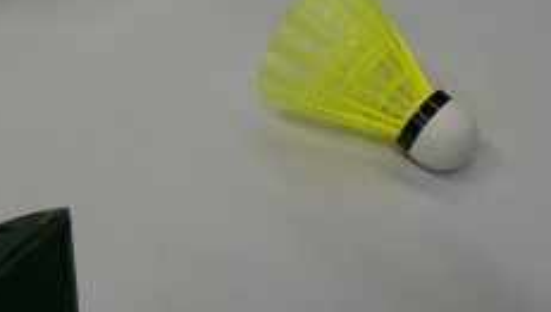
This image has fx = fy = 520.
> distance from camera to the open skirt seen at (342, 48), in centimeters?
19.3 cm
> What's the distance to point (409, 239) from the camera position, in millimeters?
176 mm
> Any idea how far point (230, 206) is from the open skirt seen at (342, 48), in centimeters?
7.2 cm
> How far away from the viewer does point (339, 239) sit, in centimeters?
18.0 cm
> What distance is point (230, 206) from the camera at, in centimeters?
19.6 cm
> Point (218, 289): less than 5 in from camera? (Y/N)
N
